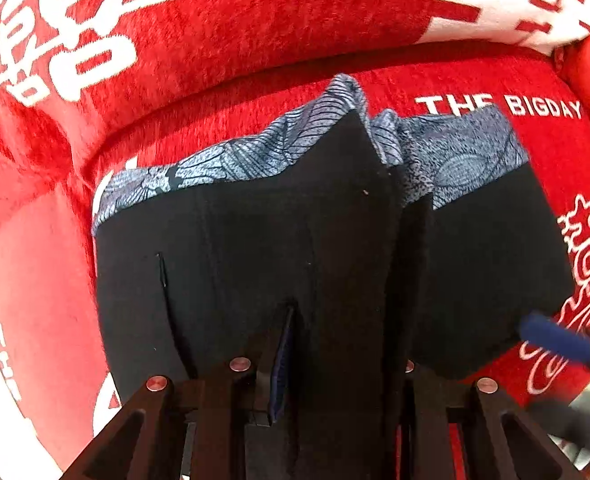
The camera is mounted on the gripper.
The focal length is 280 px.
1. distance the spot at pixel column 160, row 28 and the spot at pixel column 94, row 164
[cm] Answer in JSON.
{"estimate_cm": 17.8}
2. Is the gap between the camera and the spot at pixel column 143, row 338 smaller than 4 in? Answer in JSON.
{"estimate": false}
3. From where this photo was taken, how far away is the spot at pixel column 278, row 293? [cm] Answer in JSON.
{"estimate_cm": 13.2}
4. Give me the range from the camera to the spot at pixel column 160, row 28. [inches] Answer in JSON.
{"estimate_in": 4.2}
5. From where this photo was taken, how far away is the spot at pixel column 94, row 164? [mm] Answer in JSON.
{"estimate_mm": 223}
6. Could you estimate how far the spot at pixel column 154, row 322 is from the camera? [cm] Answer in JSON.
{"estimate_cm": 14.6}
